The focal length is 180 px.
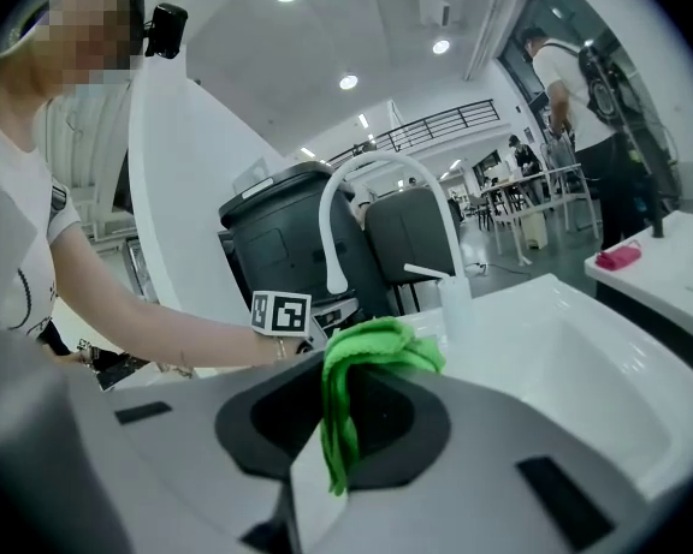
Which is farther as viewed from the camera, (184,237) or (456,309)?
(184,237)

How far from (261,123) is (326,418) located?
586.6 cm

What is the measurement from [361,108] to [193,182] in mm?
5879

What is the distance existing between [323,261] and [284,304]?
0.40m

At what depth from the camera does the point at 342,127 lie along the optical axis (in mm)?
4632

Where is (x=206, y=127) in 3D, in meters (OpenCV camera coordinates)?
(-1.626, -1.721, 1.386)

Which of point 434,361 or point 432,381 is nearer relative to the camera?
point 432,381

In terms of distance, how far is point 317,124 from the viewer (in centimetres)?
431.2

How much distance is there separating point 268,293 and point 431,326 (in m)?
0.32

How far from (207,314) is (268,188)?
0.47 meters

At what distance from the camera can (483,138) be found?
3.48 metres

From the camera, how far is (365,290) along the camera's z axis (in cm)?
67.3

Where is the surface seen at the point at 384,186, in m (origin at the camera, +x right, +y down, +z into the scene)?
(1.149, -2.692, 5.020)

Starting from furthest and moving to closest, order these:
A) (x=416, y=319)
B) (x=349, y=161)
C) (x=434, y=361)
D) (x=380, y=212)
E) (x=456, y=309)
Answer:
(x=380, y=212) → (x=416, y=319) → (x=456, y=309) → (x=349, y=161) → (x=434, y=361)

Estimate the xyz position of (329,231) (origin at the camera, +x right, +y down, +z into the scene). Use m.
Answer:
(-0.024, -0.062, 0.240)

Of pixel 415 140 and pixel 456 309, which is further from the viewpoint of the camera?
pixel 415 140

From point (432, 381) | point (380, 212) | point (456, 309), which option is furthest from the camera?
point (380, 212)

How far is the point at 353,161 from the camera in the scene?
226mm

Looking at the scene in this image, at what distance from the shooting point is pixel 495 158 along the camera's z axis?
3955 mm

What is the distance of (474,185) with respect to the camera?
4559 mm

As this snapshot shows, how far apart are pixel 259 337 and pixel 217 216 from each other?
0.64 meters

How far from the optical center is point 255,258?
664 millimetres

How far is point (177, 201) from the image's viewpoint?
0.46 meters
